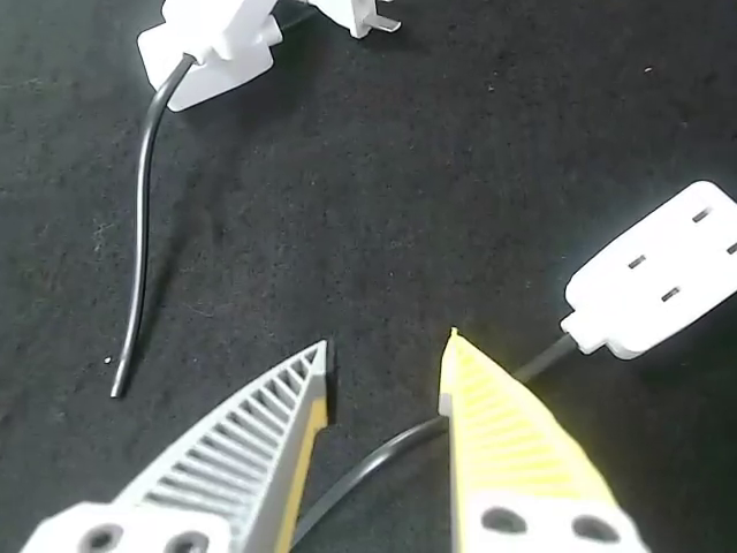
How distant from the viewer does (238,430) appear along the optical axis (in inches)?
4.00

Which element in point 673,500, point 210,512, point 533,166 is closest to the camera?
point 210,512

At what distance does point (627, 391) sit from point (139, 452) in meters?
0.14

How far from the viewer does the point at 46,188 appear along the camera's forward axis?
203 mm

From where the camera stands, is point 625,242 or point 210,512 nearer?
point 210,512

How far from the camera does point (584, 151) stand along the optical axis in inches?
6.25

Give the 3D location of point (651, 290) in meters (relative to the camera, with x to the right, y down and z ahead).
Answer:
(0.070, 0.004, 0.129)

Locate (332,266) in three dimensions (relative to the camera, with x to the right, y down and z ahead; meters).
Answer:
(-0.012, -0.003, 0.166)

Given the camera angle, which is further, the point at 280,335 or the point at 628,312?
the point at 280,335

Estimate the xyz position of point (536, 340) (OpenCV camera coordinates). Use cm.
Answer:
(4.7, 1.8, 14.5)

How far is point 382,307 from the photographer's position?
158mm

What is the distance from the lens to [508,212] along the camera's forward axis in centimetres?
15.8

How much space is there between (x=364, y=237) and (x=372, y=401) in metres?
0.05

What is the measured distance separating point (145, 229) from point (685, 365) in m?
0.17

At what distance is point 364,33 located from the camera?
0.18 metres

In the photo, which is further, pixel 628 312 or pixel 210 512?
pixel 628 312

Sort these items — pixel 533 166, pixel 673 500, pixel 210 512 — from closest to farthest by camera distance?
pixel 210 512, pixel 673 500, pixel 533 166

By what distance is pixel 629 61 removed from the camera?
0.542ft

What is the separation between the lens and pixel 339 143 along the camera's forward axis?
7.04 inches

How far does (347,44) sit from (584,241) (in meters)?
0.11

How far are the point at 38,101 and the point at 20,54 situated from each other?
0.108 feet

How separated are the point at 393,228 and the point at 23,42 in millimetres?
198

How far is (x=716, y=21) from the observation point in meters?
0.16
